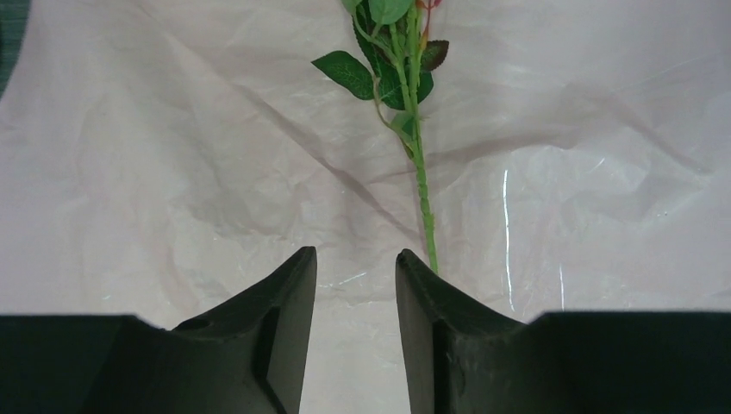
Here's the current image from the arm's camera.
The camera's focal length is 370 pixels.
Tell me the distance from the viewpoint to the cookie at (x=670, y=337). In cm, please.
Not found.
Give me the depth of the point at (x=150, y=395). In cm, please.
4.1 centimeters.
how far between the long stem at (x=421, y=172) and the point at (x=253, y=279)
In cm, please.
13.9 centimeters.
